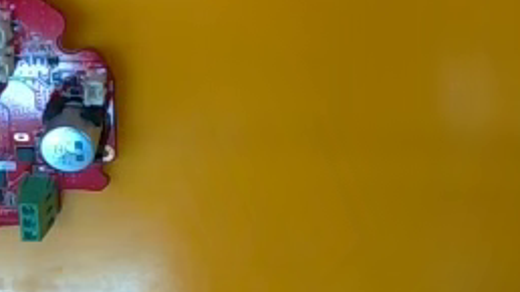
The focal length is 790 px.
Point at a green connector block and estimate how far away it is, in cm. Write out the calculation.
Location: (37, 204)
Endpoints: (38, 176), (38, 240)
Size in pixels = 240 - 176 = 64 px
Actual size ≈ 2.0 cm
Distance = focal length * actual size / size in pixels = 790 * 2.0 / 64 = 24.7 cm
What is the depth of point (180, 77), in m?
0.24
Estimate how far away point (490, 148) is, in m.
0.26
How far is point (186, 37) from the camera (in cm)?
24.0
